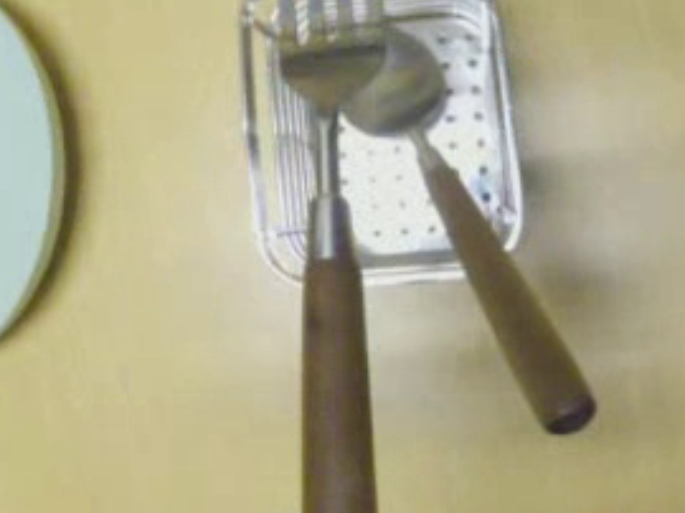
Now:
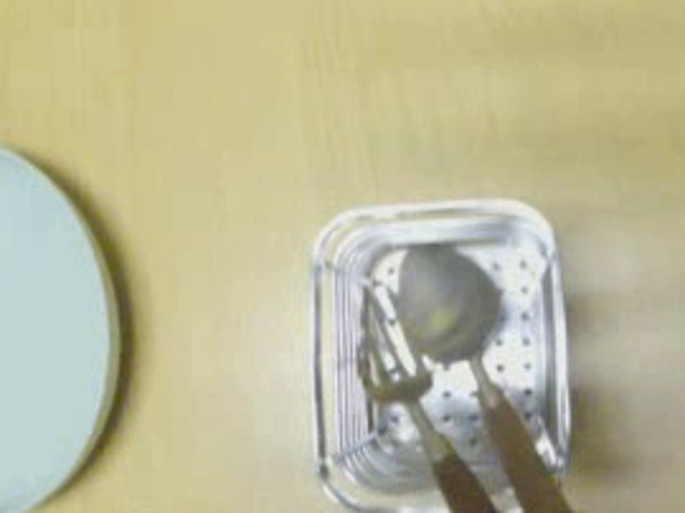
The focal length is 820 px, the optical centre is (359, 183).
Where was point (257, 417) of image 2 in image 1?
[207, 221]
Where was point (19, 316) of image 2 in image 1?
out of view
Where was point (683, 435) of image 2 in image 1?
[649, 220]
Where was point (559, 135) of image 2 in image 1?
out of view
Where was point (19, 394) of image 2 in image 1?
out of view
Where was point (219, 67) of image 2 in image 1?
out of view
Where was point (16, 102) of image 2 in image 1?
out of view
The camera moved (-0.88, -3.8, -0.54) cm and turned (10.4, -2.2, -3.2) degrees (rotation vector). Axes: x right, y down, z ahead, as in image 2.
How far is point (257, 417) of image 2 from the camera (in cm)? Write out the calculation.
Match in image 1: (207, 221)
Lens distortion: too large to triangulate
Depth ≈ 32.3 cm
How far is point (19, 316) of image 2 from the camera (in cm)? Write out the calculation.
Match in image 1: out of view, so can't triangulate
Depth ≈ 35.2 cm
